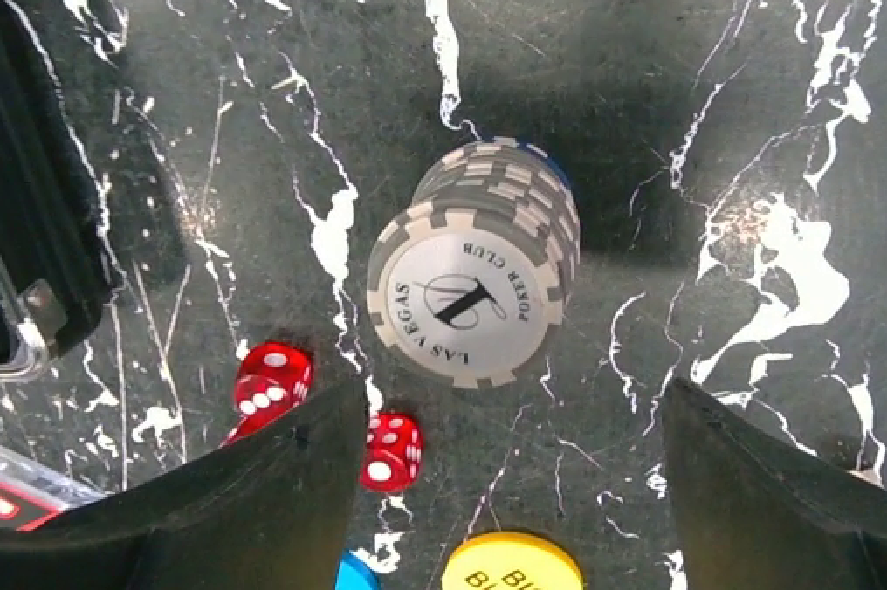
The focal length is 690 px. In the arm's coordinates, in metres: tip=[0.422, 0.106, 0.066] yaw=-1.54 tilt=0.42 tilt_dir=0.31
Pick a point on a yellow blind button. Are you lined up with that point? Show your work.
Yellow blind button: pixel (510, 583)
Going straight down, the gripper lands at: (510, 394)
Offset right in the image: about -0.007 m
Offset up in the image: about -0.112 m
Image right, in the arm's axes = (cos(yaw), sin(yaw)) = (cos(-1.54), sin(-1.54)) = (0.031, -1.000)
Image up, in the arm's axes = (-sin(yaw), cos(yaw)) = (1.000, 0.031)
Move = offset right * image right + offset up * image up = -0.007 * (0.031, -1.000) + (-0.112) * (1.000, 0.031) = (-0.112, 0.004) m
Target = tip + move = (0.422, 0.106) + (-0.112, 0.004) = (0.310, 0.110) m
Length of the move = sqrt((-0.112)^2 + 0.004^2) = 0.112 m
Lined up (within 0.02 m)? 0.112 >= 0.02, so no
